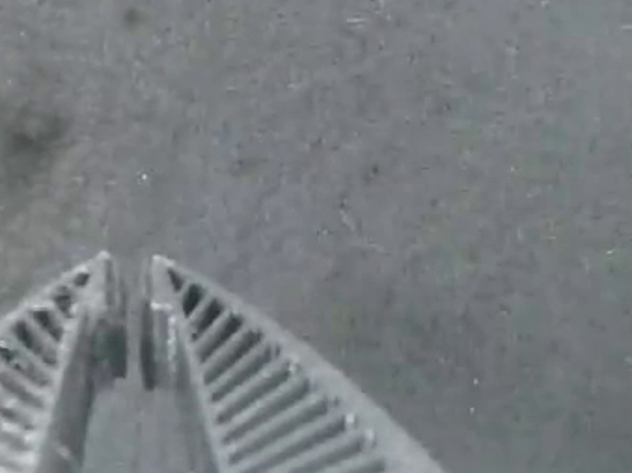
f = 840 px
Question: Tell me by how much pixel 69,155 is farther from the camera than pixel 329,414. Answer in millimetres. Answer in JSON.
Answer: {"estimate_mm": 96}

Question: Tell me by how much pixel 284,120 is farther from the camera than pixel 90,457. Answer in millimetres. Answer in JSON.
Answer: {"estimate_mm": 35}

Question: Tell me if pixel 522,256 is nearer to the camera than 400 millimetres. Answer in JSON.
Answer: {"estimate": true}

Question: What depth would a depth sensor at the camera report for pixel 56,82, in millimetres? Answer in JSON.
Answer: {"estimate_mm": 202}

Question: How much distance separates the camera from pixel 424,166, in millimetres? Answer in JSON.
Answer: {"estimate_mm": 205}

